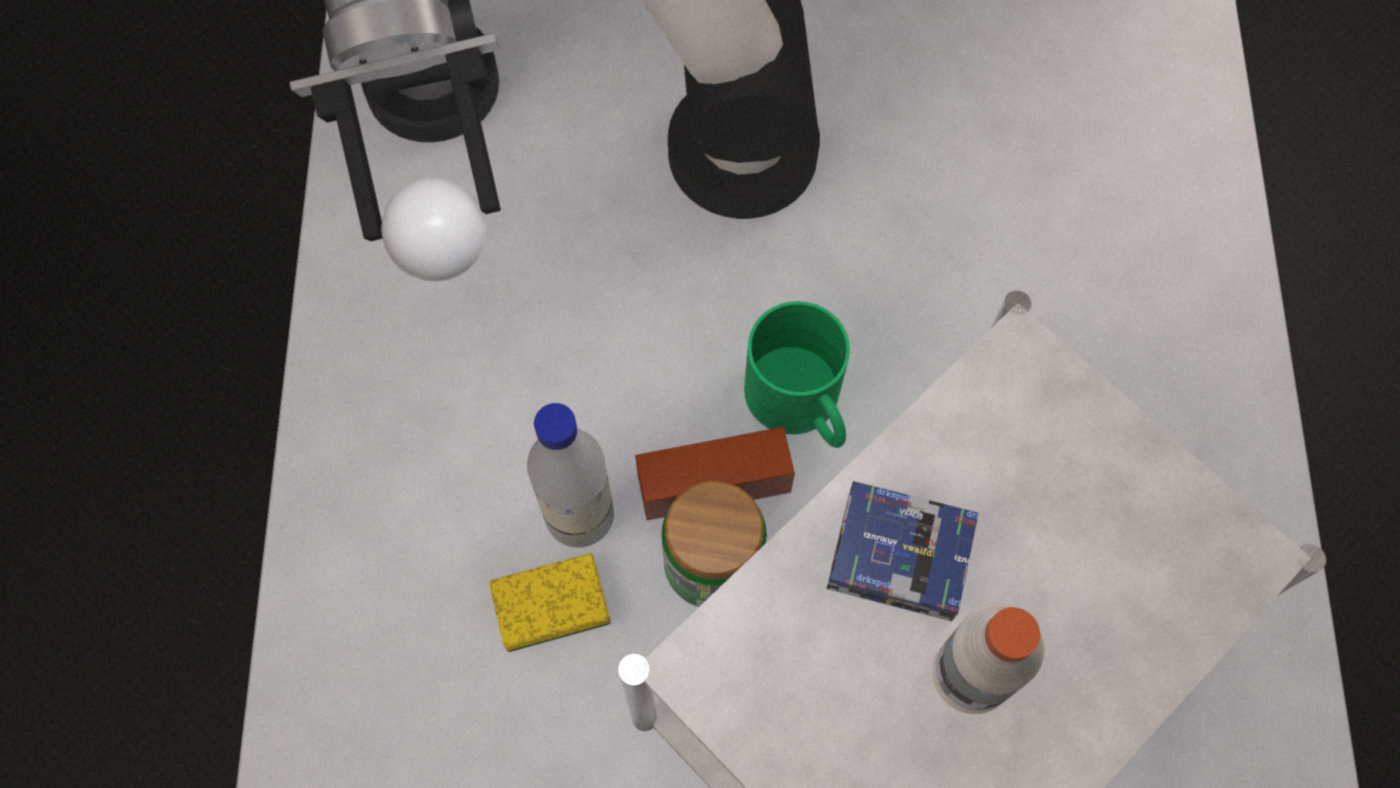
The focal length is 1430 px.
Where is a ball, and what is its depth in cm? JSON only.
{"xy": [433, 229], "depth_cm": 89.2}
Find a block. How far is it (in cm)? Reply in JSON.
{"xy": [716, 461], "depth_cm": 119.3}
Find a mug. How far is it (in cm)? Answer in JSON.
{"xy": [797, 363], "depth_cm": 128.1}
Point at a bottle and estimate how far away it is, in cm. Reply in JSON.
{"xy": [569, 478], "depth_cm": 107.4}
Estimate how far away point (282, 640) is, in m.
1.194
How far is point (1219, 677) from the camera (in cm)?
118.5
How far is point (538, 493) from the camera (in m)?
1.106
